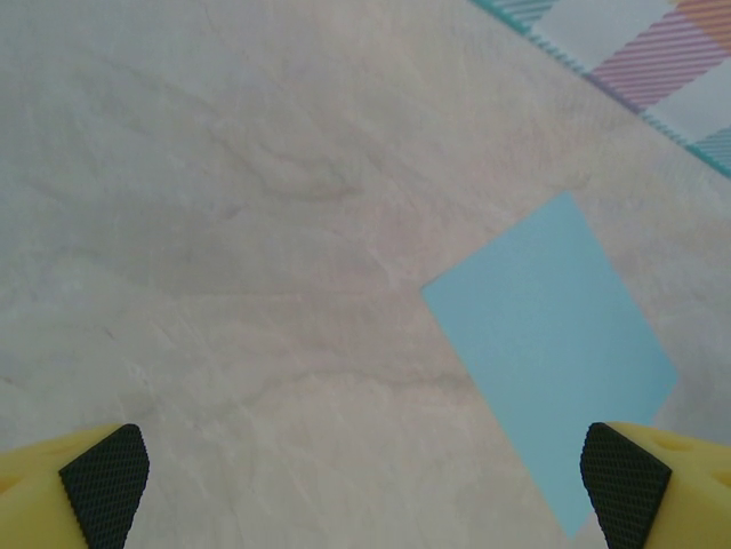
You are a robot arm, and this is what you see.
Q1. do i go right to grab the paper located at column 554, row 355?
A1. yep

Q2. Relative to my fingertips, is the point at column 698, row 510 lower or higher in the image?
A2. lower

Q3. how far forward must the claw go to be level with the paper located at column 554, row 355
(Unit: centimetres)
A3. 20.0 centimetres

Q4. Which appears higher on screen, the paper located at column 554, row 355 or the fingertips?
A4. the paper located at column 554, row 355

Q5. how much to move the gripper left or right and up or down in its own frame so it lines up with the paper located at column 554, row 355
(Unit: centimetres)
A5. right by 14.3 centimetres, down by 12.3 centimetres

